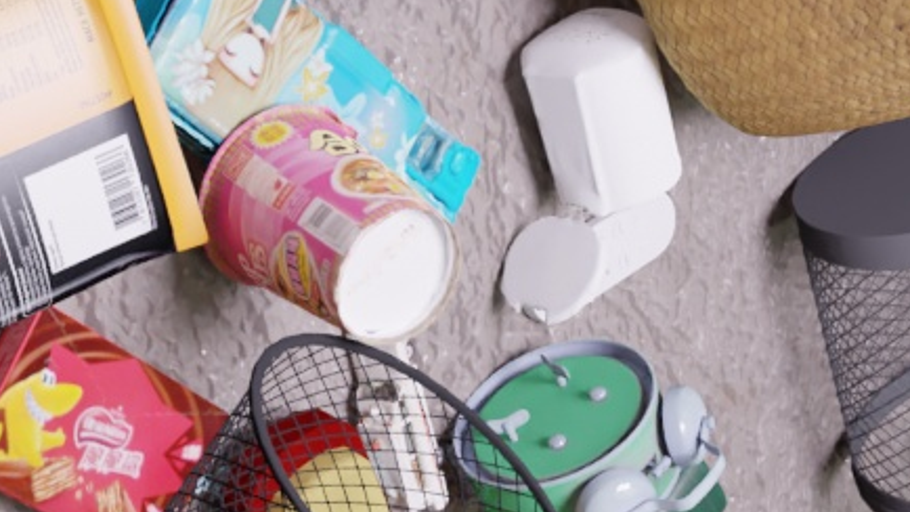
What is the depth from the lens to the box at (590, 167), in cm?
110.2
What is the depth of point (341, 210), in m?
0.875
